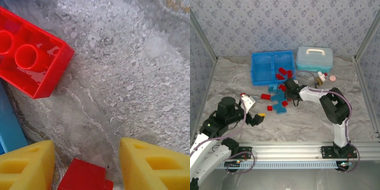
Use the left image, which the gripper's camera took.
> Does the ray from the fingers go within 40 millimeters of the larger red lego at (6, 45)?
no
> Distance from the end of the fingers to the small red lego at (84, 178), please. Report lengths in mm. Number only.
15
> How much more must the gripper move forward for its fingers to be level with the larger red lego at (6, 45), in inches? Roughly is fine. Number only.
1
